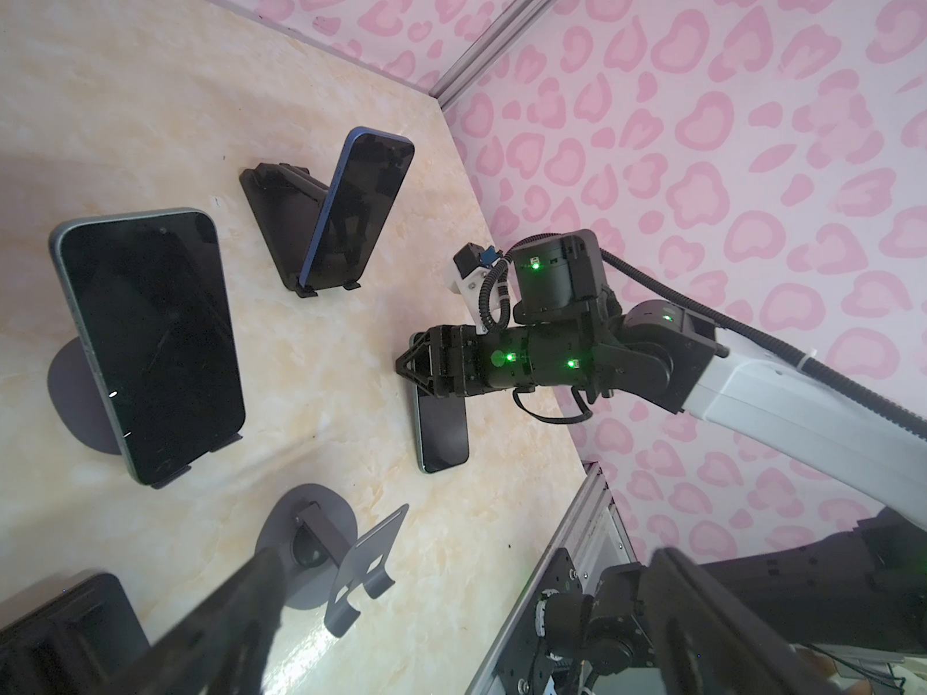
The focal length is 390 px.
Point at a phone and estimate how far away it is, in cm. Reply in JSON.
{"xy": [138, 266], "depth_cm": 19.4}
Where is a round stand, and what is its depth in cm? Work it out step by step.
Location: (72, 389)
Edges: (59, 351), (95, 449)
Size in pixels = √((95 − 59)² + (449 − 351)²) = 104 px
True size ≈ 6.1 cm
Depth = focal length × true size ÷ size in pixels = 390 × 6.1 ÷ 104 = 22.9 cm
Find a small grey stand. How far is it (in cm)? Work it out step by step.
Location: (304, 525)
Edges: (256, 545), (387, 574)
Size in pixels = √((387 − 256)² + (574 − 545)²) = 134 px
True size ≈ 10.1 cm
Depth = focal length × true size ÷ size in pixels = 390 × 10.1 ÷ 134 = 29.4 cm
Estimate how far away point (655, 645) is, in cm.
9.4
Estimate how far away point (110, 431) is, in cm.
24.5
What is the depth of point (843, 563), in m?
0.300
